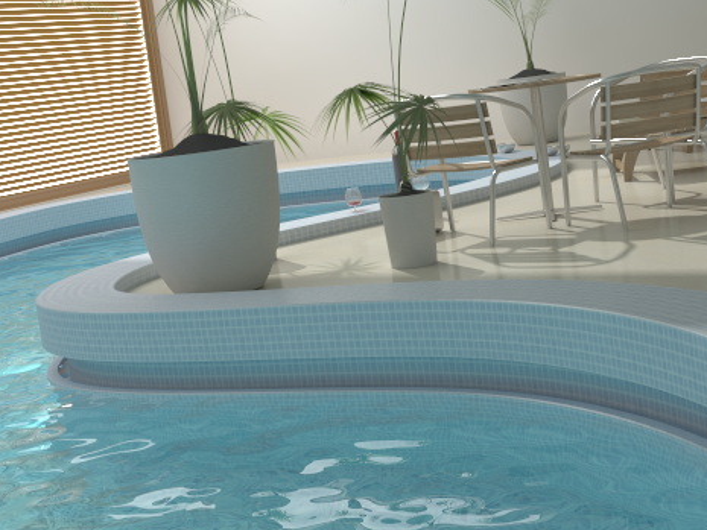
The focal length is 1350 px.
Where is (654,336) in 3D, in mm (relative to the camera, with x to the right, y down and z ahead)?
(858, 203, 3891)

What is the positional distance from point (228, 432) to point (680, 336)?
1608mm

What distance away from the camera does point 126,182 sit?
15147 mm

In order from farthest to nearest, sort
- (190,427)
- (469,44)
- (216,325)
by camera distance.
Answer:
(469,44), (216,325), (190,427)

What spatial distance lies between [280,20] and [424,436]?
1135 cm

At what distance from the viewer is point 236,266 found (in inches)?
228

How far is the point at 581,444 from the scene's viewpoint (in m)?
3.95

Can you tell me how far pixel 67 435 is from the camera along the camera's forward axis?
4.83m

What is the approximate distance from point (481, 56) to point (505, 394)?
9.85 metres

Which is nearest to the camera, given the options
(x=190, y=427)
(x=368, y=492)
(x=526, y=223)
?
(x=368, y=492)

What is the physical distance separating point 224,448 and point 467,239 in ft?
8.72

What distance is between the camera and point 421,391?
4789mm

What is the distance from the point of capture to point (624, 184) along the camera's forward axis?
328 inches

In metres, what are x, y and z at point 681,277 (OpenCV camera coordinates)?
(1.19, 0.04, 4.95)

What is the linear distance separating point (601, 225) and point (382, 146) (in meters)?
8.27

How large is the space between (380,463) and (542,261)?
6.41ft

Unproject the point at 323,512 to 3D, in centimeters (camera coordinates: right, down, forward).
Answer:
(-8, 66, 362)

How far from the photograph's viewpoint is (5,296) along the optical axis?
28.9ft

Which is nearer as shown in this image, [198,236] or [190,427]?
[190,427]

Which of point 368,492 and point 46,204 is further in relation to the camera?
point 46,204

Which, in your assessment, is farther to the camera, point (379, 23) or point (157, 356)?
point (379, 23)

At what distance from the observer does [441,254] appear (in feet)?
20.8

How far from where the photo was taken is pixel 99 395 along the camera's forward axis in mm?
5426
